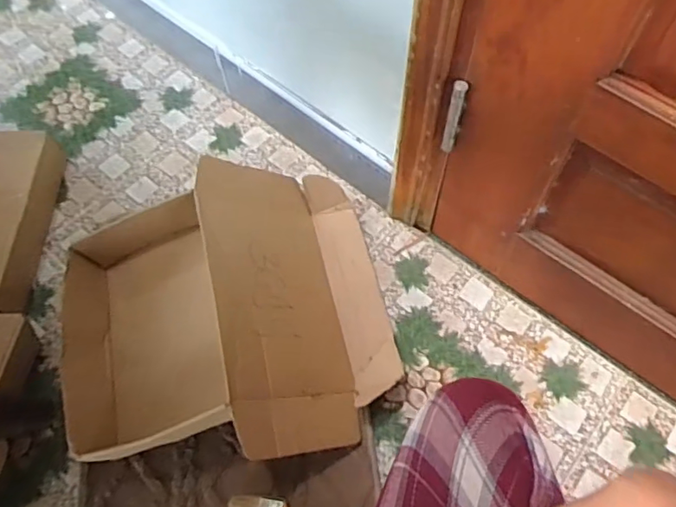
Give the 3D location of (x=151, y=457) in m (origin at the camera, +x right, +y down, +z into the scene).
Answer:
(-0.239, 0.262, 0.716)

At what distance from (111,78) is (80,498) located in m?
0.73

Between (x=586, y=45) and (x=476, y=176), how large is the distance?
0.26 m

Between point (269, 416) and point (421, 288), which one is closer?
point (269, 416)

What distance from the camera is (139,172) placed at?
0.96 metres

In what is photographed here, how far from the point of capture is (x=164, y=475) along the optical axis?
711 millimetres

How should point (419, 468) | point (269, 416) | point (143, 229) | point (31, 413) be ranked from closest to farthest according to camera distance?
point (419, 468) → point (269, 416) → point (31, 413) → point (143, 229)

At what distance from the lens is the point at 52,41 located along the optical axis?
112.1 centimetres

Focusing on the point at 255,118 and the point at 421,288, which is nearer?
the point at 421,288

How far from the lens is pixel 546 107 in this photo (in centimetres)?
53.8

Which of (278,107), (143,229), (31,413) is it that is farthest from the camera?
(278,107)

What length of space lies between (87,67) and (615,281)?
1.00m

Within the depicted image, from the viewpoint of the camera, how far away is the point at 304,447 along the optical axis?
0.67 metres

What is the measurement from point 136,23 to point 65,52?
0.505ft

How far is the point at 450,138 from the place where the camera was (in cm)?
66.1

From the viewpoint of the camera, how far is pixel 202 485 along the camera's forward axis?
0.71 m

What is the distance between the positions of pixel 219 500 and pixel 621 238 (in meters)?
0.59

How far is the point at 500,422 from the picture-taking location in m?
0.53

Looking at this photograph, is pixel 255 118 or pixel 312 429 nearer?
pixel 312 429

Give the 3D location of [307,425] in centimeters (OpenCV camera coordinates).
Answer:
(-3.7, 21.4, 68.5)

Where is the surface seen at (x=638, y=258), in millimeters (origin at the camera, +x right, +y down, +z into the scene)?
(351, 6, 623)

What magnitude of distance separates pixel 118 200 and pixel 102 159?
0.305ft

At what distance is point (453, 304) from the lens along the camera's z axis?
0.82 metres
